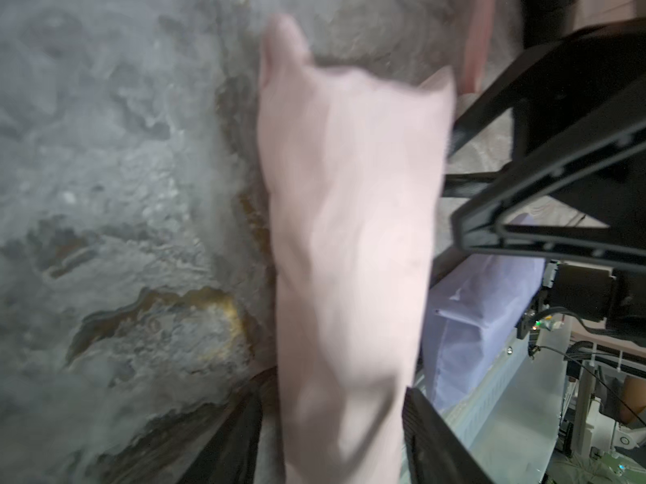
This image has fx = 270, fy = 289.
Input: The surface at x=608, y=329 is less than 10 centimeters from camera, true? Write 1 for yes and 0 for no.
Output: 0
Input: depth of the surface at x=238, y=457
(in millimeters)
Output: roughly 72 millimeters
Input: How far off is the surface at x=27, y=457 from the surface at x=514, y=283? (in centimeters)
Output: roughly 22.9 centimeters
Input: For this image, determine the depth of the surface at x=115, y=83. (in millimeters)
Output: roughly 71 millimeters
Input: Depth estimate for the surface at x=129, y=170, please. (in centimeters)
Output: roughly 7.5 centimeters
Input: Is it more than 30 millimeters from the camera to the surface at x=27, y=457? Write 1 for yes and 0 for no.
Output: 1
